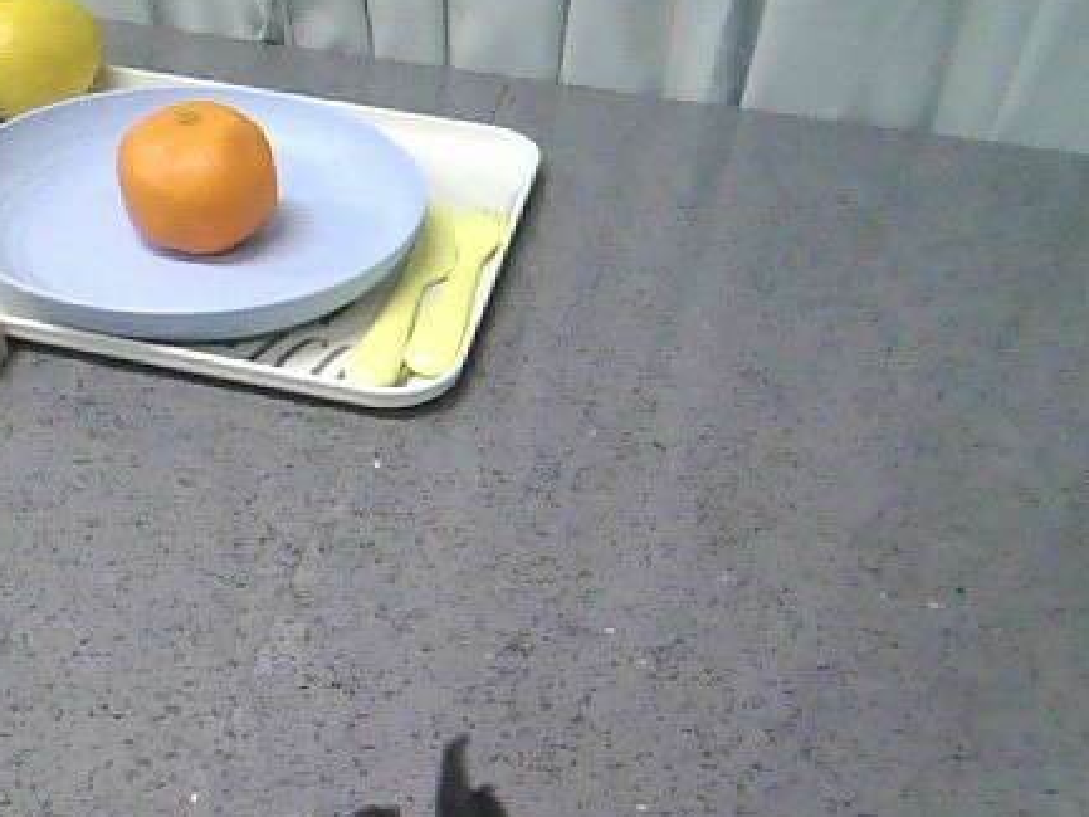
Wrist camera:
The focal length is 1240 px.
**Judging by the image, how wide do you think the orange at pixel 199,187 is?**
Approx. 6.9 centimetres

